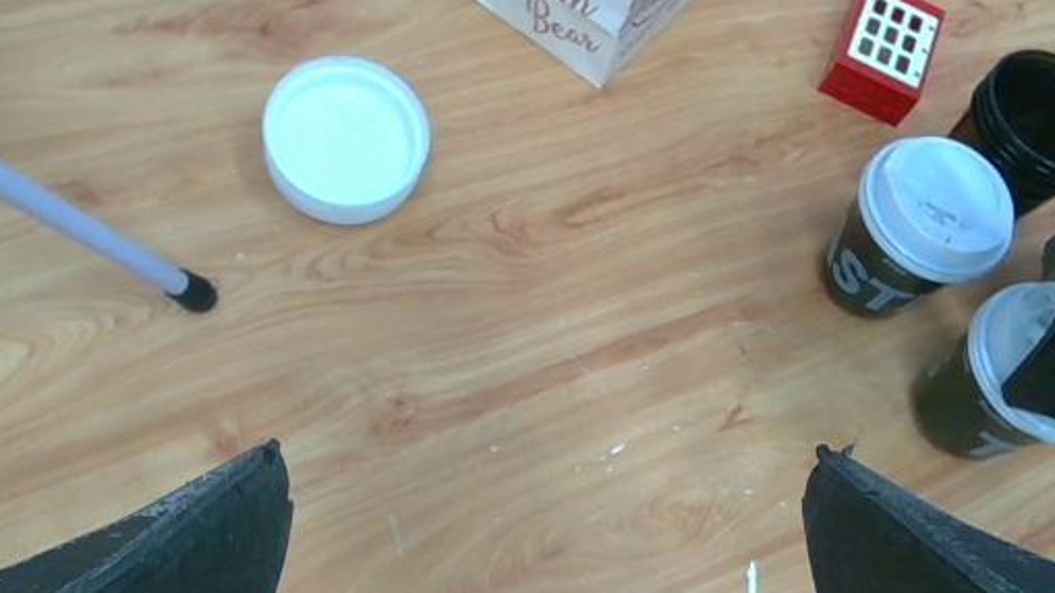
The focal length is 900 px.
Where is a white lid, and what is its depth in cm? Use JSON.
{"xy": [347, 123], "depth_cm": 51.3}
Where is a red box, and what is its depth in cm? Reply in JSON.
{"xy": [884, 50], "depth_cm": 62.8}
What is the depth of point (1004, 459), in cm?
55.6
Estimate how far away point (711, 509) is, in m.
0.51
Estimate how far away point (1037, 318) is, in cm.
47.0
